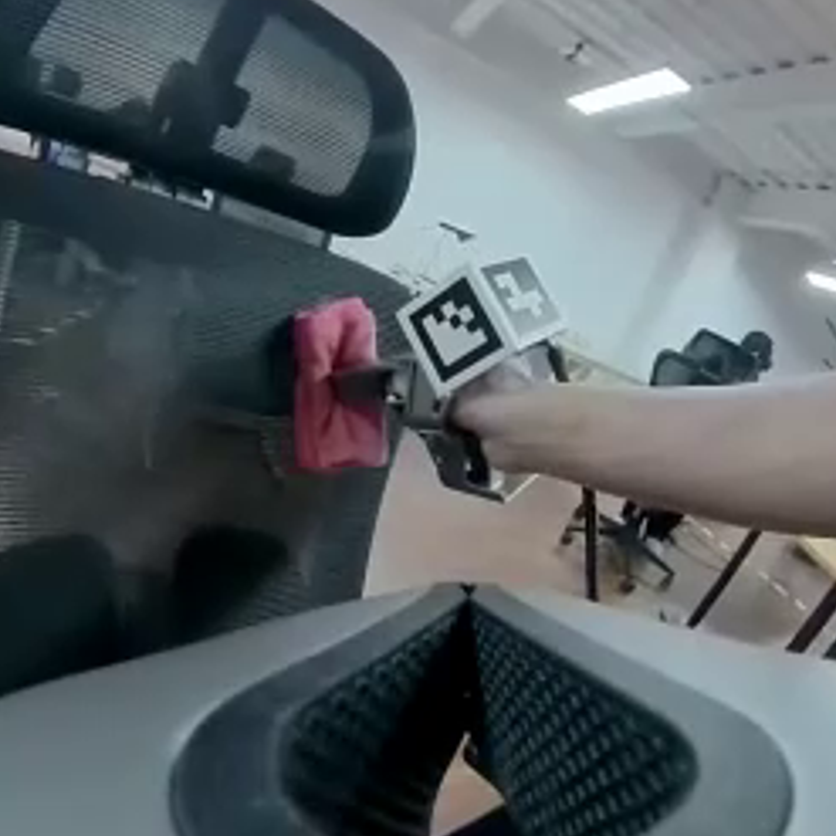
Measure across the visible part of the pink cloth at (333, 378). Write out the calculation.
Physical span ≈ 13.0 cm
Opposite edges: (325, 305), (344, 469)
Apparent span = √((344 − 325)² + (469 − 305)²) = 165 px
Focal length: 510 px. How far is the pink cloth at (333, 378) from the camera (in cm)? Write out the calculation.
Depth = focal length × physical span / apparent span = 510 × 13.0 / 165 = 40.2 cm
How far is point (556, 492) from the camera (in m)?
2.893
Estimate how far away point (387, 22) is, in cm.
340.8
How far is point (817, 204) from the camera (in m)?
3.454
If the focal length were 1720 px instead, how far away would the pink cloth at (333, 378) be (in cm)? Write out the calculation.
Depth = focal length × physical span / apparent span = 1720 × 13.0 / 165 = 135.5 cm
